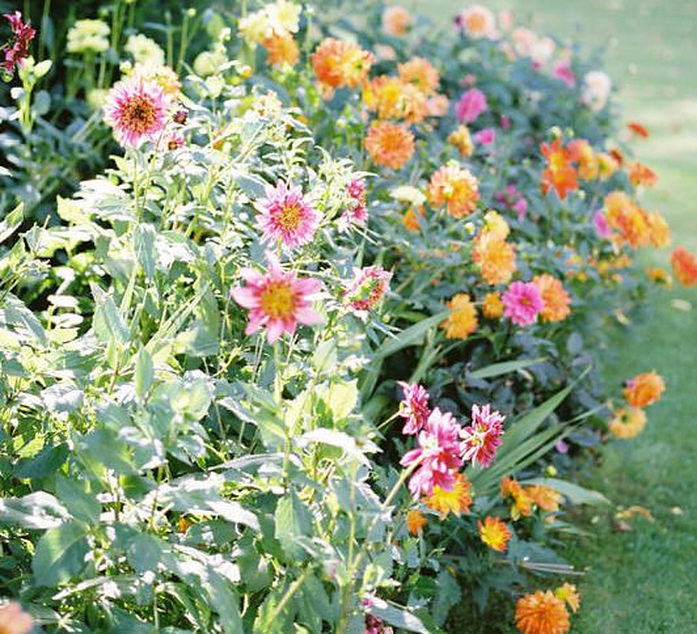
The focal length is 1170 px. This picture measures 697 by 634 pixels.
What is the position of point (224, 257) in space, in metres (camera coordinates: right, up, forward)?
(-0.21, 0.10, 1.98)

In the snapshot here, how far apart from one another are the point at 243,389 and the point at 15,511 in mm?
381

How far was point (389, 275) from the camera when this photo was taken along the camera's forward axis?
1.82 meters

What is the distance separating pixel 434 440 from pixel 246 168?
29.1 inches

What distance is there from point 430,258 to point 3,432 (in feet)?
4.00

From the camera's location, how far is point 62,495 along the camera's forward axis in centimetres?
148

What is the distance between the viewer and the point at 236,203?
204cm

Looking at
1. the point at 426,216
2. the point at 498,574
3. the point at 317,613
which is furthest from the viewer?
the point at 426,216

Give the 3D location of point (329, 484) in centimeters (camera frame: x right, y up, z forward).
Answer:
(-3, -23, 163)

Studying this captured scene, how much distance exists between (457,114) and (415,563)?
179cm

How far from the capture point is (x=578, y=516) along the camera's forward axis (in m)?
2.85

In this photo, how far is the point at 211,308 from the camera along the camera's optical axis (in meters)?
1.90

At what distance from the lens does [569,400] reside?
2.94 m

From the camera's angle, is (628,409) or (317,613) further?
(628,409)

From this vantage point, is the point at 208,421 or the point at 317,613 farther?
the point at 208,421

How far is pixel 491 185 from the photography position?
3.23 m

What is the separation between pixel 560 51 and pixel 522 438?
254 centimetres

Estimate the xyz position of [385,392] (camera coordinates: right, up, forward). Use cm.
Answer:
(8, -16, 252)

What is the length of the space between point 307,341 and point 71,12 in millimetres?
1695

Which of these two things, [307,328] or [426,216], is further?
[426,216]

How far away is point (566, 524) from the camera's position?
252 cm

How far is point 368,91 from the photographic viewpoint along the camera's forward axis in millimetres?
2837

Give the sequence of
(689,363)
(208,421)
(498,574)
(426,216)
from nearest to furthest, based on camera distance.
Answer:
(208,421) < (498,574) < (426,216) < (689,363)
